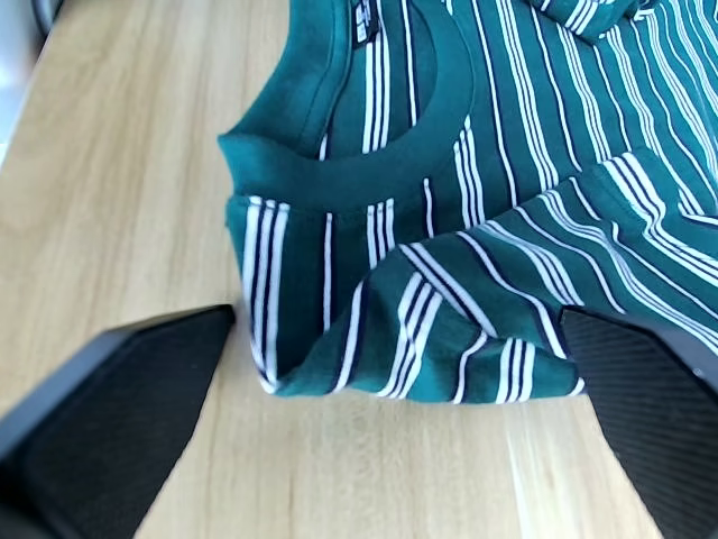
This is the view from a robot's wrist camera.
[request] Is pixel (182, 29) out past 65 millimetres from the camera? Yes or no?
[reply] Yes
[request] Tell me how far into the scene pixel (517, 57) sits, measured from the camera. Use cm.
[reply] 17.5 centimetres
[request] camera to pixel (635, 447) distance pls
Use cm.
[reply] 7.0 centimetres
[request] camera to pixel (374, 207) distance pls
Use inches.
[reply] 4.8 inches
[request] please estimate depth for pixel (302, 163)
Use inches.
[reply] 4.6 inches
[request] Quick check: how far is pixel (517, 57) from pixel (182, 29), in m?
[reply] 0.157 metres
